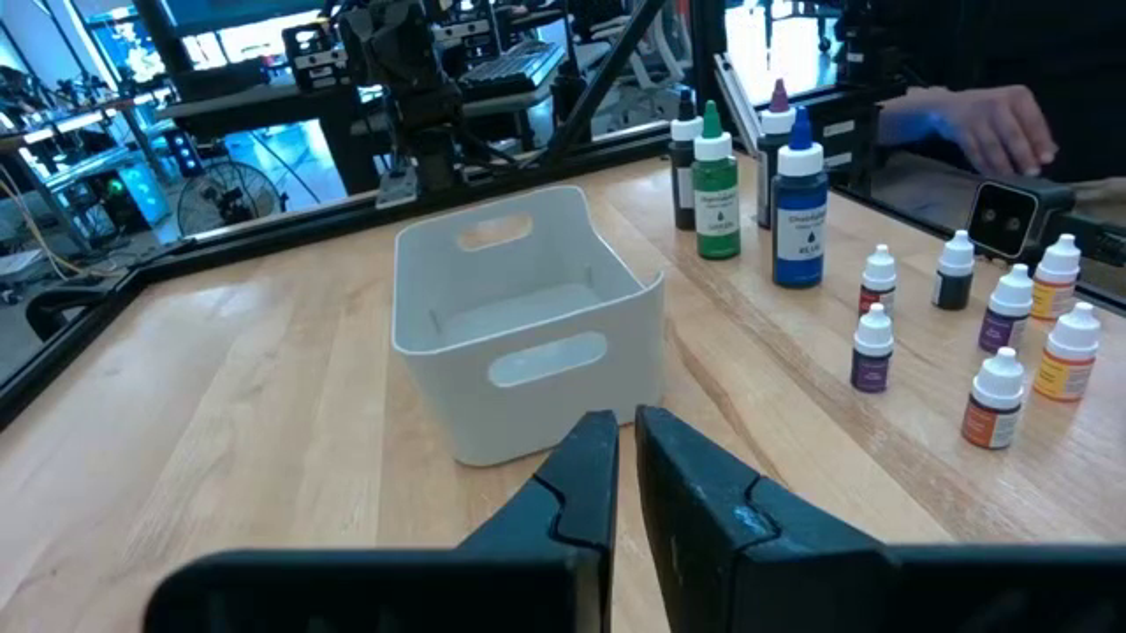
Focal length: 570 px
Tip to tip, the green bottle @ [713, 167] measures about 120 mm.
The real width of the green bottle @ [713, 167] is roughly 32 mm.
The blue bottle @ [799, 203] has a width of 34 mm.
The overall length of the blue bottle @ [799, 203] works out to 118 mm.
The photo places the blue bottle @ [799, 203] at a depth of 376 mm.
